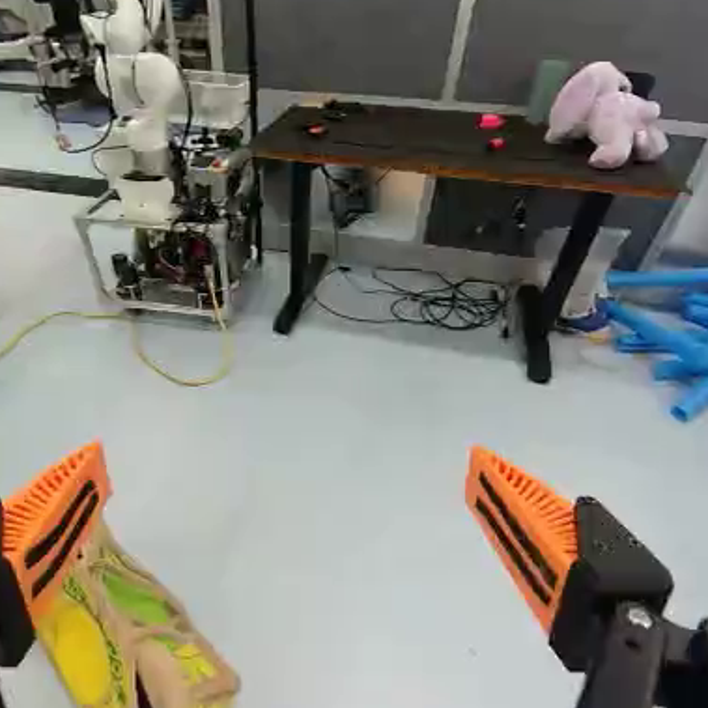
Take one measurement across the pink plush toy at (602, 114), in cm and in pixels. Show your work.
True span ≈ 28.8 cm
Opposite edges: (559, 91), (666, 149)
Span in pixels = √((666 - 559)² + (149 - 91)²) = 122 px
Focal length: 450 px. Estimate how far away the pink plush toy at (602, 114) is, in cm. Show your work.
Distance from the camera = focal length · true span / span in pixels = 450 · 28.8 / 122 = 106.2 cm
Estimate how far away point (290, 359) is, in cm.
150.4
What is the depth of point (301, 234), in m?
1.538
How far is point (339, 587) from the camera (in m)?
0.966
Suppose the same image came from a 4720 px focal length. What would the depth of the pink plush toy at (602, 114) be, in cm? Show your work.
Distance from the camera = focal length · true span / span in pixels = 4720 · 28.8 / 122 = 1114.2 cm
